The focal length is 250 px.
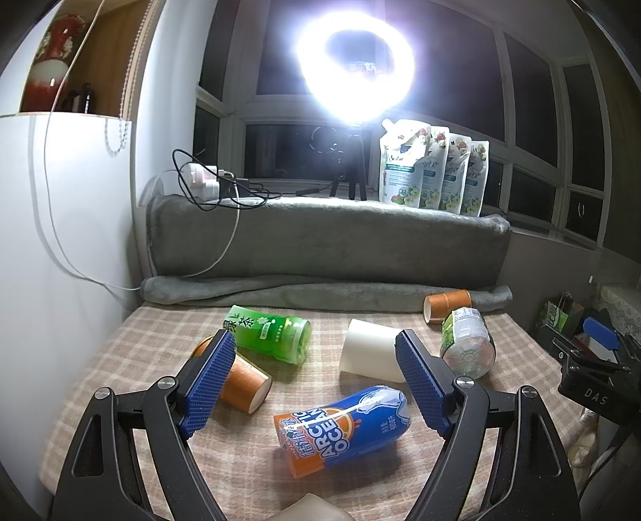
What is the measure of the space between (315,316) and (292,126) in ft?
3.264

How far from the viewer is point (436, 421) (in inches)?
2.51

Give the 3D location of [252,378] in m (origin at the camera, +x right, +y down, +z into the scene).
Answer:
(-0.066, 0.116, 0.232)

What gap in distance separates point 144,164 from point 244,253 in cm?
32.8

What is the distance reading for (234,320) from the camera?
0.319 metres

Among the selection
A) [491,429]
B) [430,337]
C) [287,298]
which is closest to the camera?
[491,429]

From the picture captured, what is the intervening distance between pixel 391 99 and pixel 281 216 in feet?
1.201

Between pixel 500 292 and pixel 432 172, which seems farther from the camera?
pixel 432 172

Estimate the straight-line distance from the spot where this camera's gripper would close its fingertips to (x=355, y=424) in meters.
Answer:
0.114

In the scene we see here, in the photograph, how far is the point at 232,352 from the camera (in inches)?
4.38

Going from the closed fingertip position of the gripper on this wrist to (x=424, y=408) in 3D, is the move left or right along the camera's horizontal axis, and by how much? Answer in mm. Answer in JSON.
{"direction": "right", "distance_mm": 41}

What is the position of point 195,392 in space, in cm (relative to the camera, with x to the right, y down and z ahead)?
(-4.2, 4.4, 7.0)

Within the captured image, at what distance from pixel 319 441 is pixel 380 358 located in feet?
0.460

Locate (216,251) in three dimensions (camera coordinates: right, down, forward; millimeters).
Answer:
(-194, -31, 454)

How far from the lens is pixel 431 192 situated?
0.546 meters

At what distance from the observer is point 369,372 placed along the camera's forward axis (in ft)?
0.938

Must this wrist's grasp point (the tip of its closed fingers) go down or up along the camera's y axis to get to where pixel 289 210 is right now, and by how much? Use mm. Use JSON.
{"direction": "up", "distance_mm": 136}

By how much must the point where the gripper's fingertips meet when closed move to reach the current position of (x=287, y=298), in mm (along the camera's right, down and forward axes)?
(-52, 25, 327)

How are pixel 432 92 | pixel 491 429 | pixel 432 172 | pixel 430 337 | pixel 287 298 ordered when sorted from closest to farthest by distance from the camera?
pixel 491 429, pixel 430 337, pixel 287 298, pixel 432 172, pixel 432 92

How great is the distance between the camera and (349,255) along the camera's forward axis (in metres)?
0.468

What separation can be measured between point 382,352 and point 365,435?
11.8cm

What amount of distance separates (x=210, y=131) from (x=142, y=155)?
604mm

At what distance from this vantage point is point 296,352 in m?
0.296

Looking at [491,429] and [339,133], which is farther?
[339,133]

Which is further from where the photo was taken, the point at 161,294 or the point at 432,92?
the point at 432,92

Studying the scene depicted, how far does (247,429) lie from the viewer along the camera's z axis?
0.710 feet

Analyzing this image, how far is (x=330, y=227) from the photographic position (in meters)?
0.448
